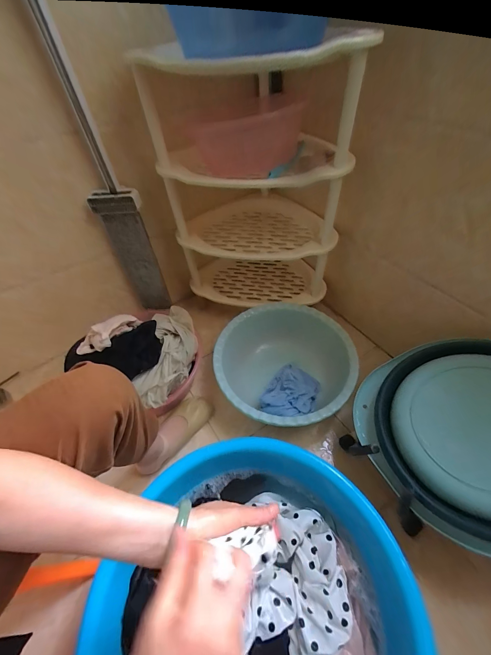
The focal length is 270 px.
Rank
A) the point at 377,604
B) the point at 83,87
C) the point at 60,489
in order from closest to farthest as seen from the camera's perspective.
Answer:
the point at 60,489 < the point at 377,604 < the point at 83,87

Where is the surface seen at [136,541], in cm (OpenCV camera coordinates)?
(-10.9, 21.2, 27.3)

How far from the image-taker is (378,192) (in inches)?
25.70

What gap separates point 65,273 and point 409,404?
929 mm

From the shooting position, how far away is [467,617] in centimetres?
49.6

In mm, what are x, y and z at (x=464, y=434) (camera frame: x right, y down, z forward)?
(388, 189, 485)

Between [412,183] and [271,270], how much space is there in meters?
0.524

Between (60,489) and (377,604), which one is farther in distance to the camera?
(377,604)

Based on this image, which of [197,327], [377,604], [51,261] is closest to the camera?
[377,604]

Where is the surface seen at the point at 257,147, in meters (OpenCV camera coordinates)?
(0.028, -0.406, 0.619)

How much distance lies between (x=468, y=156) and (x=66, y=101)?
2.474 feet

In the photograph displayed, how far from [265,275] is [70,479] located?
0.850m

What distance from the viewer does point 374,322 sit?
963mm

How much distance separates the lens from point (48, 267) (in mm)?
752

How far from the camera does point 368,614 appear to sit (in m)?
0.454

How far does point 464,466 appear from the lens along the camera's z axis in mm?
461

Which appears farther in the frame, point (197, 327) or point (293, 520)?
point (197, 327)

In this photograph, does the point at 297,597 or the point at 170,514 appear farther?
the point at 297,597

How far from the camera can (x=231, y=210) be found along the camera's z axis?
901 millimetres

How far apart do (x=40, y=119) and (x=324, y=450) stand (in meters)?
0.961

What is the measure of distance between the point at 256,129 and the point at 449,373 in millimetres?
611

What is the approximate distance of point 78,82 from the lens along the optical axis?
21.38 inches

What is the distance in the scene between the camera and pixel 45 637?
51.3 cm
